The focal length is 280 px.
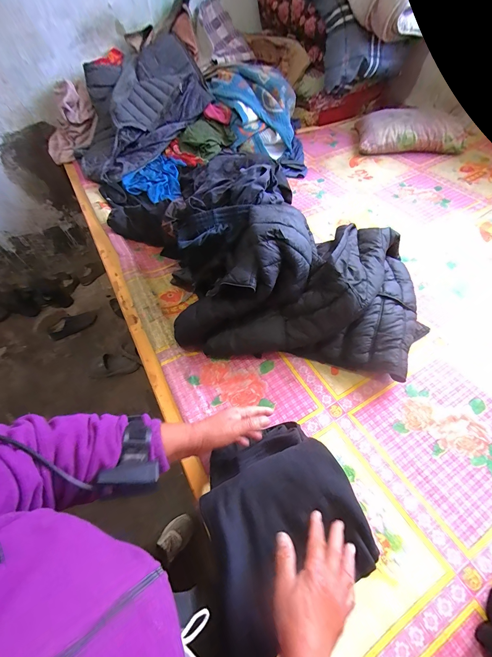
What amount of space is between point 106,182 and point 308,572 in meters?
1.435

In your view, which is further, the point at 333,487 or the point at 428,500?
the point at 428,500

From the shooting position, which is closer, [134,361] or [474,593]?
[474,593]

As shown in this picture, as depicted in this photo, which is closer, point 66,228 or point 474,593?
point 474,593

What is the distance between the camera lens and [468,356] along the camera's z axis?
689mm

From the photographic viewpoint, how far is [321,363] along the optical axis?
0.692m

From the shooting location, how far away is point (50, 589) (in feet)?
0.622

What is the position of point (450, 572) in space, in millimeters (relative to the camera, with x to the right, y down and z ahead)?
(336, 399, 451)

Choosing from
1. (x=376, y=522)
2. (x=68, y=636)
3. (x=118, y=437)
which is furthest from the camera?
(x=376, y=522)

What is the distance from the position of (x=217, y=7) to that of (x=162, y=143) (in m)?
0.895

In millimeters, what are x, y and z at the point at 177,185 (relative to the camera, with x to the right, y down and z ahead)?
(-300, -622, 1201)

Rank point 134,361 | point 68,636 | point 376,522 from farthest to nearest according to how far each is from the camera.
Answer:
point 134,361
point 376,522
point 68,636

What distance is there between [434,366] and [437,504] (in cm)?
30.5

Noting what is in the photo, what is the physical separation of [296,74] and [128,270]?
1423 millimetres

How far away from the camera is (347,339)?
2.158 ft

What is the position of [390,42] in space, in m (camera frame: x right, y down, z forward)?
(0.663, -1.310, 1.264)

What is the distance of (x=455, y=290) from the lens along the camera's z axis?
0.824 metres

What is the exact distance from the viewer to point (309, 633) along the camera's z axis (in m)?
0.287

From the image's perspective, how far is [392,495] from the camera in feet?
1.712

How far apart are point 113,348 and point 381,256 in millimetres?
1425

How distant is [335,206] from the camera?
3.655 ft

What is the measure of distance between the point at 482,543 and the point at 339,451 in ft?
0.854

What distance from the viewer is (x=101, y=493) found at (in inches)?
12.74
